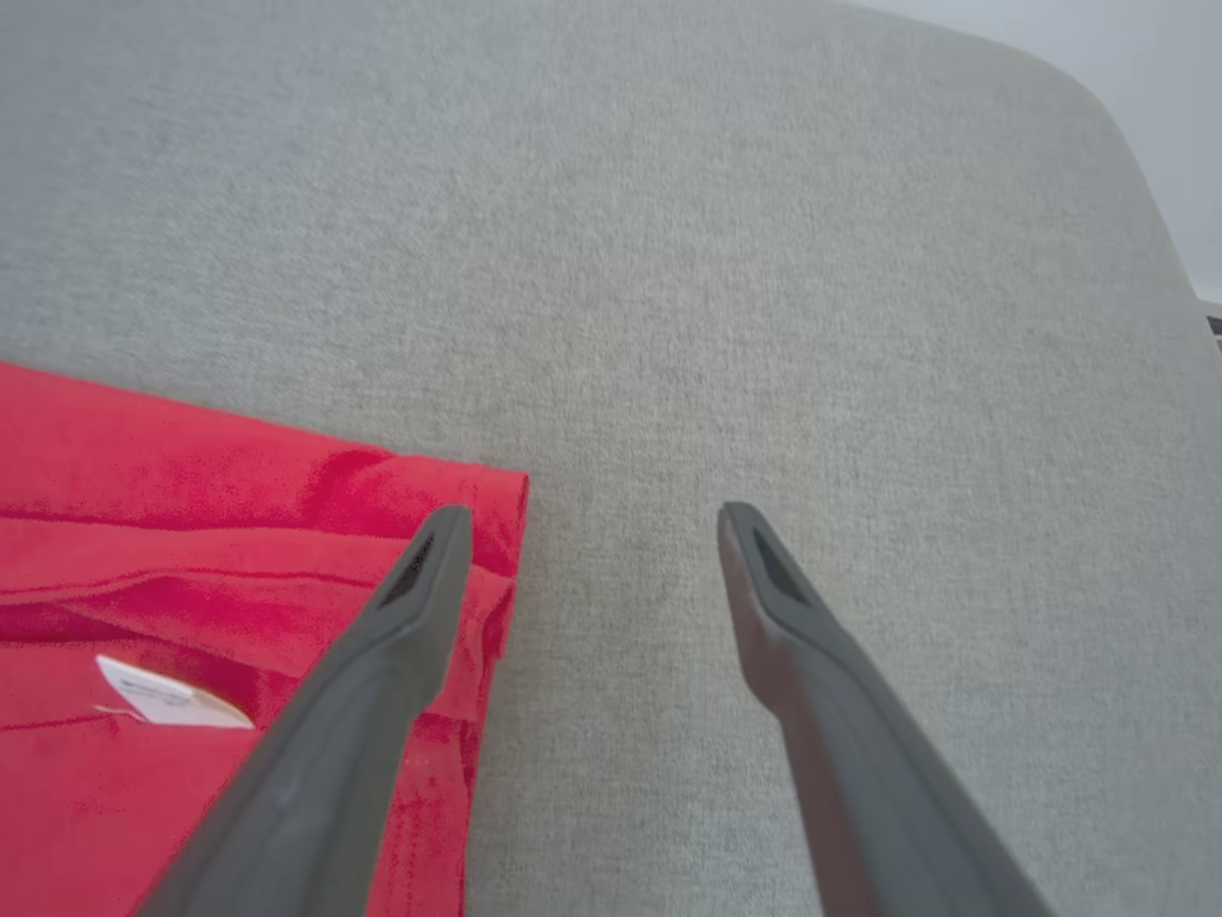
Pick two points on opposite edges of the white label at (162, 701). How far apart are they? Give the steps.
Actual span ~ 3.1 cm
Endpoints: (107, 682), (242, 728)
Apparent span = sqrt((242 - 107)**2 + (728 - 682)**2) = 143 px
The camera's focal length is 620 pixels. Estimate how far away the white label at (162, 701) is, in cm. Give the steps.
Depth = focal length * actual span / apparent span = 620 * 3.1 / 143 = 13.4 cm
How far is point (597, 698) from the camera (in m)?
0.178
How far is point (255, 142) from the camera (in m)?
0.216
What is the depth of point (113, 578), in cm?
14.1
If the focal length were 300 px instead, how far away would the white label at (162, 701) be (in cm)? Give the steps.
Depth = focal length * actual span / apparent span = 300 * 3.1 / 143 = 6.5 cm
